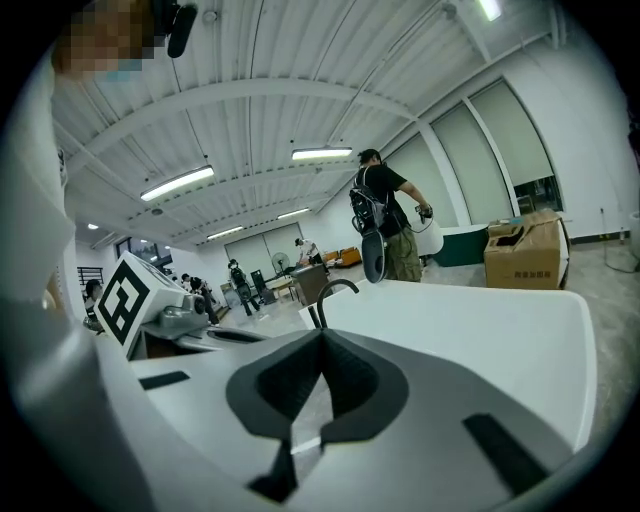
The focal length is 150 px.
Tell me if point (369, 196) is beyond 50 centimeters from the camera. yes
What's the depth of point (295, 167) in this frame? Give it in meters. 3.163 meters
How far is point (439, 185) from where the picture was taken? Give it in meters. 2.459 meters
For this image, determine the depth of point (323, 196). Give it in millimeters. 5134 millimeters
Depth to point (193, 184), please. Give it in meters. 2.231 meters
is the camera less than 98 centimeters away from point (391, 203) no
